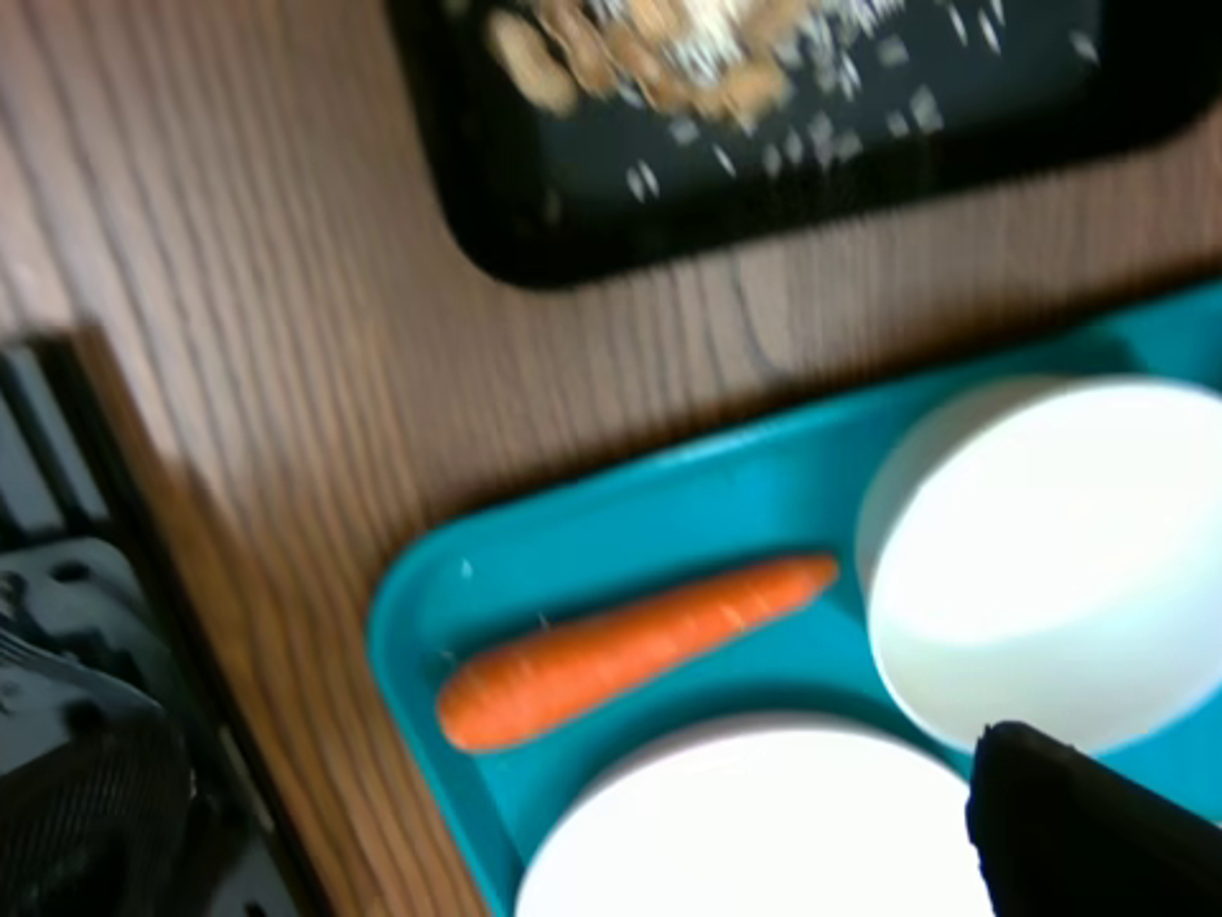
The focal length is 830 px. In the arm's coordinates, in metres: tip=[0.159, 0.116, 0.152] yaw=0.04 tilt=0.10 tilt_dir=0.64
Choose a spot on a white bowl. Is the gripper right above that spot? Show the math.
White bowl: pixel (1075, 561)
Where the gripper would land: (534, 358)
Offset right in the picture ≈ 0.179 m
Offset up in the picture ≈ -0.068 m
Picture right, in the arm's axes = (cos(yaw), sin(yaw)) = (cos(0.04), sin(0.04)) = (0.999, 0.040)
Picture up, in the arm's axes = (-sin(yaw), cos(yaw)) = (-0.040, 0.999)
Move = offset right * picture right + offset up * picture up = 0.179 * (0.999, 0.040) + (-0.068) * (-0.040, 0.999) = (0.182, -0.061) m
Target = tip + move = (0.159, 0.116) + (0.182, -0.061) = (0.341, 0.055) m
Distance to move = sqrt(0.182^2 + (-0.061)^2) = 0.192 m
Lined up (within 0.02 m)? 0.192 >= 0.02, so no
